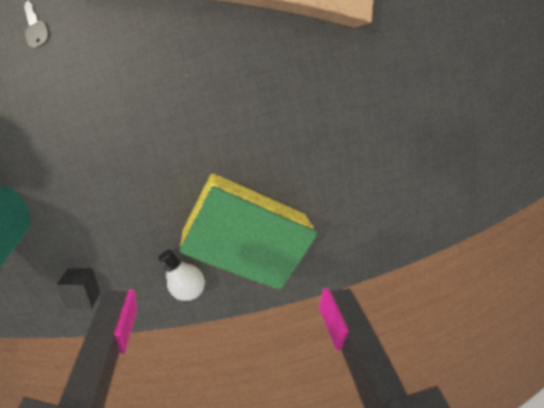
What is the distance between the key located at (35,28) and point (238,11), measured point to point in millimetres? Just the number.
159
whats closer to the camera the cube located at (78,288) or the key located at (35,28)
key
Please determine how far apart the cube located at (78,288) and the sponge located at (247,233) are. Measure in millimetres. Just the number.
153
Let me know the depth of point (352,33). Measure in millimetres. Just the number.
219
